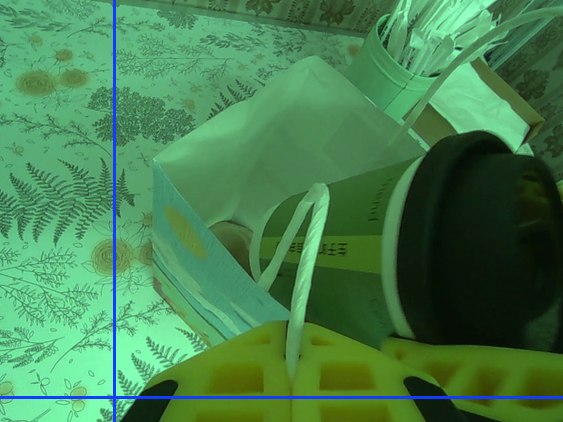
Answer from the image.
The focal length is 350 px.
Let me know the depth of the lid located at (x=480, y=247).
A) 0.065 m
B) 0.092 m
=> B
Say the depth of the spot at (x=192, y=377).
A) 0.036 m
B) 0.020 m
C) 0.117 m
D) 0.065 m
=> D
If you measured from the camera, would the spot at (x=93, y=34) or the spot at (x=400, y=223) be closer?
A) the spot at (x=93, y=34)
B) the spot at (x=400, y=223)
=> B
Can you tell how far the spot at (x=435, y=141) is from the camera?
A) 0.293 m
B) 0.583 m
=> B
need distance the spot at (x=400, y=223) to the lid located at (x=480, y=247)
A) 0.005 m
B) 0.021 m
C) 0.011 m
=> B
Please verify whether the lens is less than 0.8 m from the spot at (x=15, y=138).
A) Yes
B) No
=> A
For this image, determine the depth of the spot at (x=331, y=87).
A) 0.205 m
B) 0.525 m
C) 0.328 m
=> A
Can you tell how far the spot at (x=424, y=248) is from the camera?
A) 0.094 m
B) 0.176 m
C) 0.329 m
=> A
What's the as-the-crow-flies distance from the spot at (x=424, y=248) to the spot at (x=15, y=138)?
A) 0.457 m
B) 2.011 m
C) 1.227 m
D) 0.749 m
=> A
